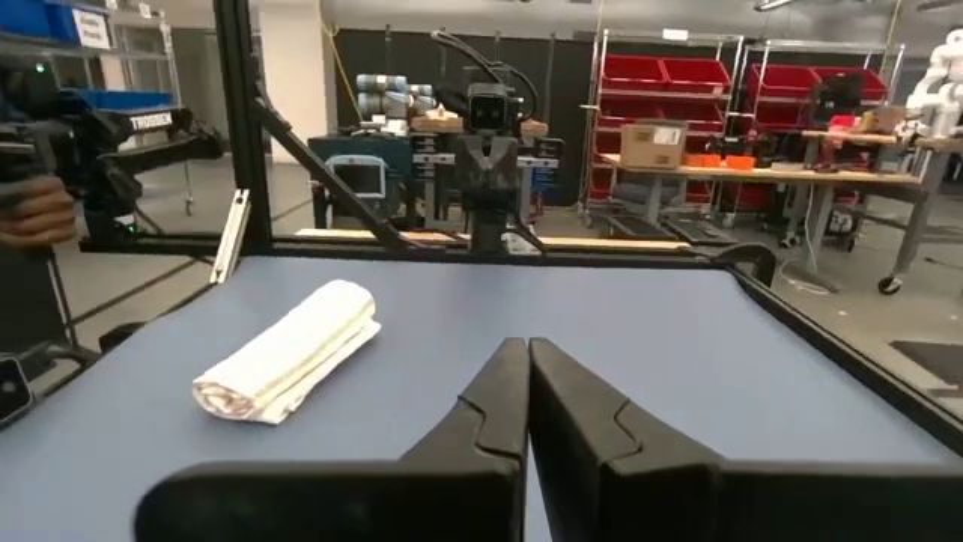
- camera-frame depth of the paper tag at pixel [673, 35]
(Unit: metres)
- ~3.567 metres
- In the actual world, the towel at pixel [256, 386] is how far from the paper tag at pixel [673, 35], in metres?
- ~4.001 metres
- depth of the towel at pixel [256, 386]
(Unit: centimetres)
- ~37.8 centimetres
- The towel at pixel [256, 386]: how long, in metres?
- ~0.181 metres
